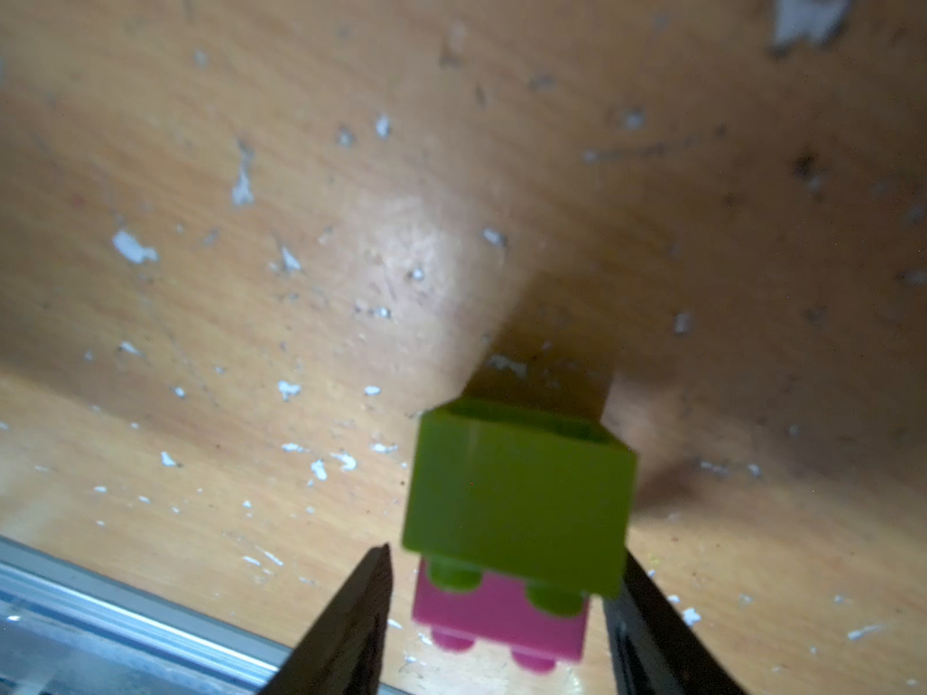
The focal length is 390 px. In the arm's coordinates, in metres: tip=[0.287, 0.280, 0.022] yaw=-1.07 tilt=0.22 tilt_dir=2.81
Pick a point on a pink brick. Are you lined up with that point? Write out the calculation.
Pink brick: at (500, 621)
Where the gripper would land: (486, 566)
Gap right in the image ≈ 0.006 m
Gap up in the image ≈ 0.016 m (measured parallel to the ground, though from here the point appears below the landing spot)
Image right, in the arm's axes = (cos(yaw), sin(yaw)) = (cos(-1.07), sin(-1.07)) = (0.480, -0.877)
Image up, in the arm's axes = (-sin(yaw), cos(yaw)) = (0.877, 0.480)
Move = gap right × image right + gap up × image up = 0.006 × (0.480, -0.877) + 0.016 × (0.877, 0.480) = (0.017, 0.002) m
New position = tip + move = (0.287, 0.280) + (0.017, 0.002) = (0.304, 0.282) m
Distance to move = √(0.017² + 0.002²) = 0.017 m
Lined up (within 0.02 m)? 0.017 < 0.02, so yes
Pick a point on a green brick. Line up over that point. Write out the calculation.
Green brick: at (515, 499)
Where the gripper would land: (486, 566)
Gap right in the image ≈ 0.006 m
Gap up in the image ≈ 0.040 m
Image right, in the arm's axes = (cos(yaw), sin(yaw)) = (cos(-1.07), sin(-1.07)) = (0.480, -0.877)
Image up, in the arm's axes = (-sin(yaw), cos(yaw)) = (0.877, 0.480)
Move = gap right × image right + gap up × image up = 0.006 × (0.480, -0.877) + 0.040 × (0.877, 0.480) = (0.038, 0.014) m
New position = tip + move = (0.287, 0.280) + (0.038, 0.014) = (0.325, 0.294) m
Distance to move = √(0.038² + 0.014²) = 0.040 m
Lined up before moving (within 0.02 m)? 0.040 ≥ 0.02, so no
